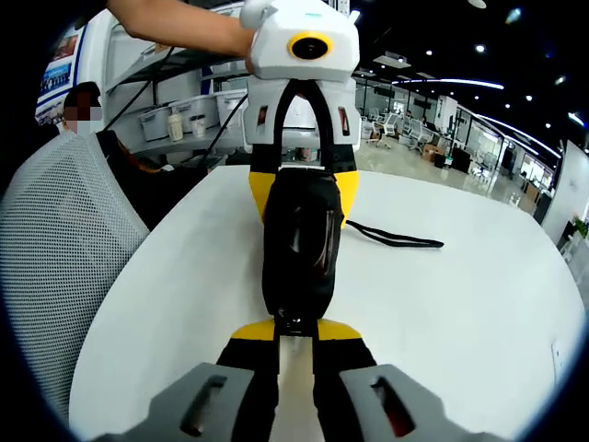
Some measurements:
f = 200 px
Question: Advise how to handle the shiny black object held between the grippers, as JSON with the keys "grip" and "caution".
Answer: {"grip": "Hold it firmly but gently by its sides", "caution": "Avoid squeezing hard, and support it before the other gripper lets go"}

Question: Is the distance from the camera to the spot at [423, 139] greater than the distance to the spot at [396, 354]?
Answer: Yes

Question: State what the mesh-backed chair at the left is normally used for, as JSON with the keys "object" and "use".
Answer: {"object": "mesh-backed chair", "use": "sitting on, such as at a desk or table"}

Question: Where along the depth axis is the spot @ [299, 241], counting from the camera? Tell me briefly.
Answer: Approximately 4.2 in.

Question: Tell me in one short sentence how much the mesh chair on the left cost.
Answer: I can't tell the chair's price from a photo.

